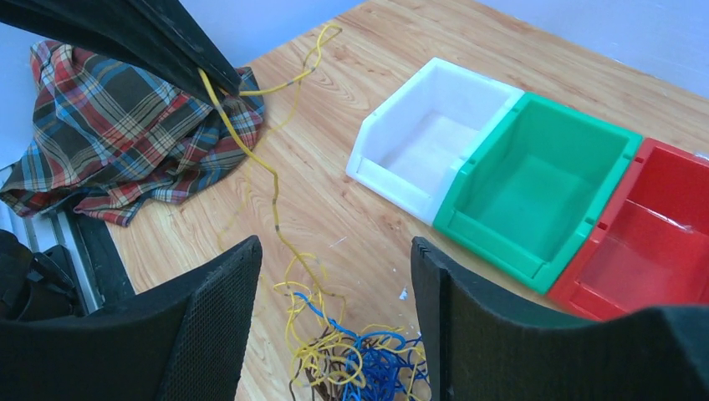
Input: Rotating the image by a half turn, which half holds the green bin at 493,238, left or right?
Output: left
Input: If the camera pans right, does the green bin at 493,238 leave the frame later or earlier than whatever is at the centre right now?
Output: later
